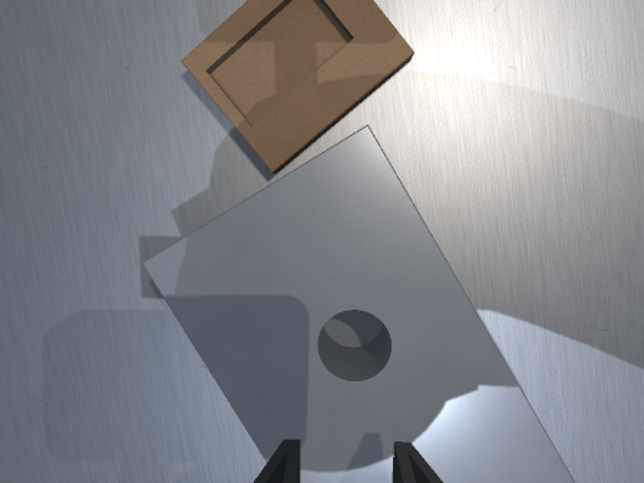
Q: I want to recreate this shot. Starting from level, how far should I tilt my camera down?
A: 84 deg
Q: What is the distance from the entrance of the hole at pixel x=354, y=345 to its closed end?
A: 36 mm
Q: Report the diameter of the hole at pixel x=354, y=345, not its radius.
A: 24 mm
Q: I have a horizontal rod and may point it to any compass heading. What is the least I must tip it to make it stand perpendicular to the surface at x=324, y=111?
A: 90 deg
